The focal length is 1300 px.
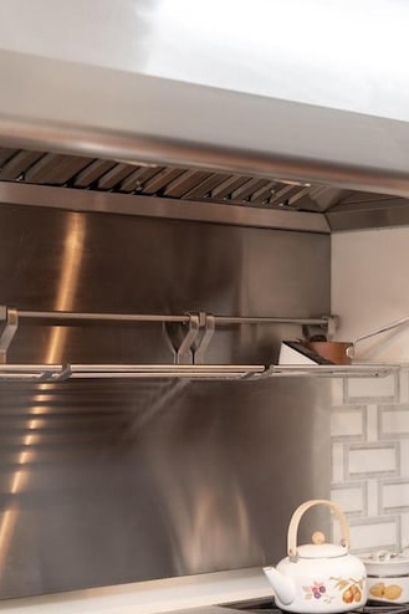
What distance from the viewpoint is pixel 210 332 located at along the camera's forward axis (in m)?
2.56

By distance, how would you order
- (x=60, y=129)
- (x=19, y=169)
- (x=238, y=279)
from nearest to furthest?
(x=60, y=129) < (x=19, y=169) < (x=238, y=279)

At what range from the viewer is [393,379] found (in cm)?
293

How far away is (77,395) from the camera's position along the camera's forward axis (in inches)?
94.0

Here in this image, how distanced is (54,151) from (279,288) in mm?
1109

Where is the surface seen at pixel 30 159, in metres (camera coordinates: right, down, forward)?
(-0.29, -0.25, 2.18)

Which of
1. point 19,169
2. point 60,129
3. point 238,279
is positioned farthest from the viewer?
point 238,279

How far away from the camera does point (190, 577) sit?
2.57 meters

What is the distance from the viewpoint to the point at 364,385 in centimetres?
287

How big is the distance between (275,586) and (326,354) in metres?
0.48

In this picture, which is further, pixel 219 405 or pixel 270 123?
pixel 219 405

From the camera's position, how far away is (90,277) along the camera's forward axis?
95.7 inches

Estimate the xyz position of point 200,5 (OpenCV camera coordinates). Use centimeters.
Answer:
(-1, -44, 192)

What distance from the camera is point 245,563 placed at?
2644 millimetres

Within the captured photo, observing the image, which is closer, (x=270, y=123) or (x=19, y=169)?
(x=270, y=123)

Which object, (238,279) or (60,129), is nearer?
(60,129)

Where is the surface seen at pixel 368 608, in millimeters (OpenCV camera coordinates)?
(327, 602, 2565)

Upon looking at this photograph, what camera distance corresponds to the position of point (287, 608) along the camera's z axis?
2442mm

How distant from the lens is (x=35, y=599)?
2.33 m

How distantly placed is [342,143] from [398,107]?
0.16 metres

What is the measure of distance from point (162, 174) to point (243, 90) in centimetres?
54

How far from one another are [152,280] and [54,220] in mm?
252

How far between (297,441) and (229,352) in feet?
0.84
